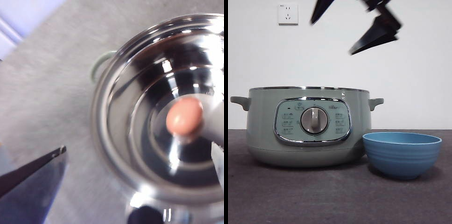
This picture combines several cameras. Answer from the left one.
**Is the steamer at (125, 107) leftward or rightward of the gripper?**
Left

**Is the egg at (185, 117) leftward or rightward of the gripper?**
Right

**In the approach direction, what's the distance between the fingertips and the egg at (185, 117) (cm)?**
13.7 cm

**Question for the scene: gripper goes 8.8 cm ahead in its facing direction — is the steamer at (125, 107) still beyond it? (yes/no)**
Yes

